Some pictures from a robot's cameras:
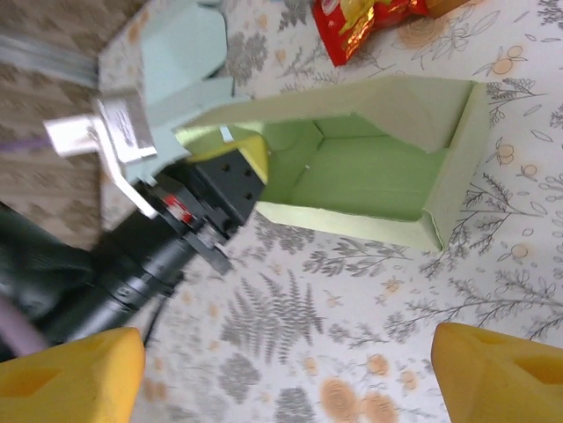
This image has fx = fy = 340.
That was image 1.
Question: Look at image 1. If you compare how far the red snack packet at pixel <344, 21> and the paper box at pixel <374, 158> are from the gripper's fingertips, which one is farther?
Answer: the red snack packet

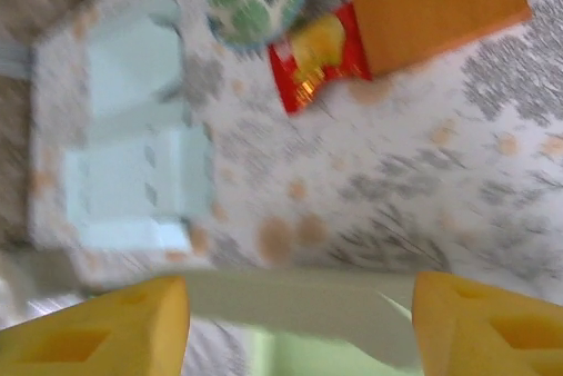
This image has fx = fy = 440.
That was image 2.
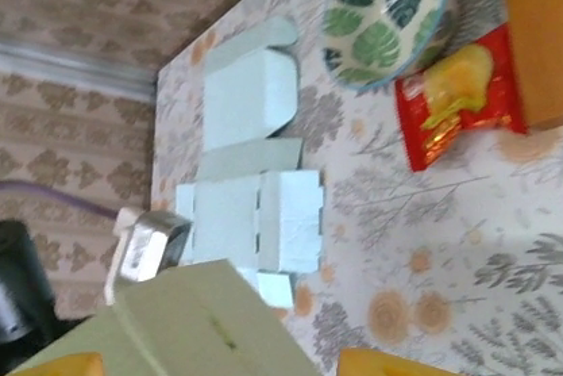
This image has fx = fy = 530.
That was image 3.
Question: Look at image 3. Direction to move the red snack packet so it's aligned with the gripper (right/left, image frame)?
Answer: left

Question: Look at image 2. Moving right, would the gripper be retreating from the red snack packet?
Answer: no

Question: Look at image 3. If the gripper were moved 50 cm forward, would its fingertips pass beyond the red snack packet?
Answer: yes

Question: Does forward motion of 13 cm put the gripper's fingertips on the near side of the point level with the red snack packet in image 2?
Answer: yes

